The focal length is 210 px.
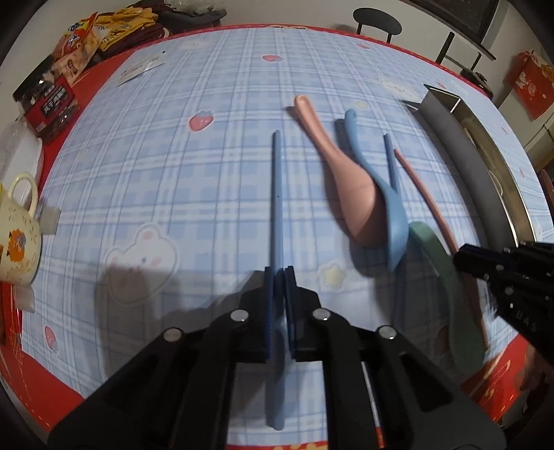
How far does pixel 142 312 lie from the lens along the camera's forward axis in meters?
0.12

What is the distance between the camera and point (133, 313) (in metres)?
0.12

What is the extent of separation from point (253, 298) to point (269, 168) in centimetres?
10.5

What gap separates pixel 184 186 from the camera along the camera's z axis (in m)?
0.15

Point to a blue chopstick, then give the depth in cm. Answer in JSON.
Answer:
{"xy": [277, 194], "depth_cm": 15.2}

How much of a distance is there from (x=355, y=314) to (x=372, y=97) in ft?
0.79

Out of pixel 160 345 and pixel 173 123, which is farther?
pixel 173 123

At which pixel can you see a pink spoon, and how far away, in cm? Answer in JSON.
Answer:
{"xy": [350, 194], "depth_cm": 13.6}

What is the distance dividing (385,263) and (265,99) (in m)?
0.19

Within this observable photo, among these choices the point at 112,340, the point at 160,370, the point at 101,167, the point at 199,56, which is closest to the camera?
the point at 160,370

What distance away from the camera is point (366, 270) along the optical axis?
0.440ft

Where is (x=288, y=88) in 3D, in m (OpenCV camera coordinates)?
(0.013, -0.150, 0.205)

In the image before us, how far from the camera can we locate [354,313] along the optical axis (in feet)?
0.40

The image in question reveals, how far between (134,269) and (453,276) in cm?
23.2

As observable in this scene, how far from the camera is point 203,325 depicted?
117 millimetres

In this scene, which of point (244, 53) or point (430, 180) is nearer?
point (430, 180)

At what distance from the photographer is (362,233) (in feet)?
0.44

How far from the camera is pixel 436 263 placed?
0.12 m

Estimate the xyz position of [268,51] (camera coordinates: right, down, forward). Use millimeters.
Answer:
(-12, -262, 248)
